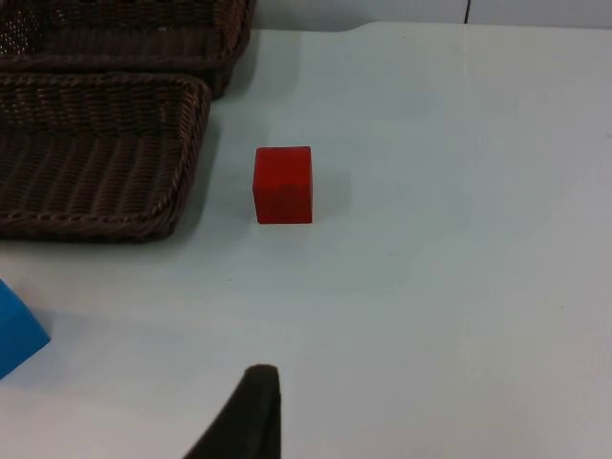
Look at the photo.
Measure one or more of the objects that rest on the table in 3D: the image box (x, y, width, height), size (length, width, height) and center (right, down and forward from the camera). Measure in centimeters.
red cube: [252, 146, 61, 78]; [4.8, 4.5, 5.0]; [-1.8, -3.6, 51.4] cm

